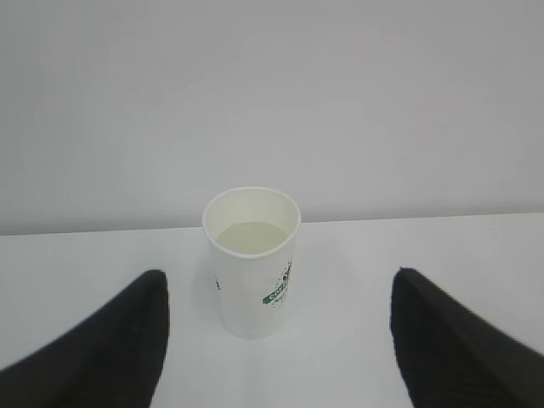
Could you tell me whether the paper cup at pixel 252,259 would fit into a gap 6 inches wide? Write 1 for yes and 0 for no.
1
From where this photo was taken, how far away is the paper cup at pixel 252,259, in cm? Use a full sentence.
The paper cup at pixel 252,259 is at a depth of 29.9 centimetres.
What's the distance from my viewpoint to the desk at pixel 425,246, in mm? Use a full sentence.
In camera coordinates, the desk at pixel 425,246 has a depth of 485 millimetres.
